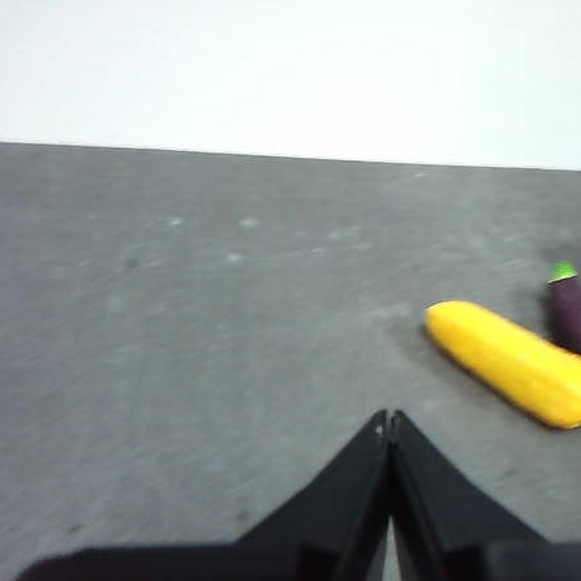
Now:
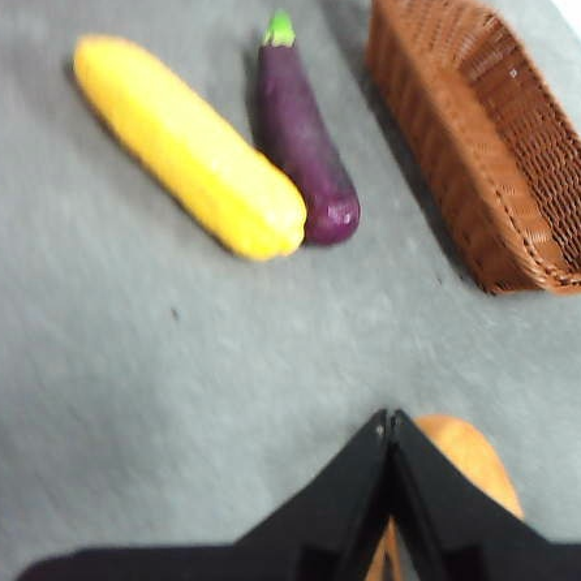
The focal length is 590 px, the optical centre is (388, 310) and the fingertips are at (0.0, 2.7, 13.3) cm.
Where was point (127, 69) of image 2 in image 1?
[458, 312]
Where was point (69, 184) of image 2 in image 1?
[429, 393]
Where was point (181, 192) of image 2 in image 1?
[501, 383]
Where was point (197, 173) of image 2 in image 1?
[509, 365]
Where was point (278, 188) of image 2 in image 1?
[575, 364]
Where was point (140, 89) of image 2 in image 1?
[467, 321]
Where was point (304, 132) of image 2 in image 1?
out of view
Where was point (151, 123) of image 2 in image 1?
[475, 341]
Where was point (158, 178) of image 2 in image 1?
[485, 380]
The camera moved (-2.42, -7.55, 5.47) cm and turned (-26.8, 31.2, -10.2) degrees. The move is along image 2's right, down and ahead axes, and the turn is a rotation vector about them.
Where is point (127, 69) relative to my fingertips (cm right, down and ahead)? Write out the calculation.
In image 1: (458, 312)
Lens distortion: small
Corrected for the turn = (458, 312) rotated by (26.8, -31.2, 10.2) degrees = (130, -25)
Disparity in y = -25 - 69 = -94 px
Pixels from centre = -25 - 310 = -335 px
Depth = (focal length · move down - pixels from centre · move ahead) / disparity = (590 · (-7.55) - (-335) · 5.47) / (-94) = (-4454.5 - (-1832.45)) / (-94) = -2622.05 / (-94) = 27.9 cm
Right of the camera = (x - centre x) · depth / focal length = (127 - 388) · 27.9 / 590 = -12.3 cm
Down from the camera = (y - centre y) · depth / focal length = (69 - 310) · 27.9 / 590 = -11.4 cm
From the fingertips = (right, down, depth) - fingertips = (-12.3, -11.4, 27.9) - (0.0, 2.7, 13.3) = (-12.3, -14.1, 14.6) cm
Between the fingers? no
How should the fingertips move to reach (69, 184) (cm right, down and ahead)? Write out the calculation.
In image 1: (429, 393)
Lens distortion: small
Corrected for the turn = (429, 393) rotated by (26.8, -31.2, 10.2) degrees = (82, 68)
Disparity in y = 68 - 184 = -116 px
Pixels from centre = 68 - 310 = -242 px
Depth = (focal length · move down - pixels from centre · move ahead) / disparity = (590 · (-7.55) - (-242) · 5.47) / (-116) = (-4454.5 - (-1323.74)) / (-116) = -3130.76 / (-116) = 27.0 cm
Right of the camera = (x - centre x) · depth / focal length = (69 - 388) · 27.0 / 590 = -14.6 cm
Down from the camera = (y - centre y) · depth / focal length = (184 - 310) · 27.0 / 590 = -5.8 cm
From the fingertips = (right, down, depth) - fingertips = (-14.6, -5.8, 27.0) - (0.0, 2.7, 13.3) = (-14.6, -8.5, 13.7) cm
Between the fingers? no
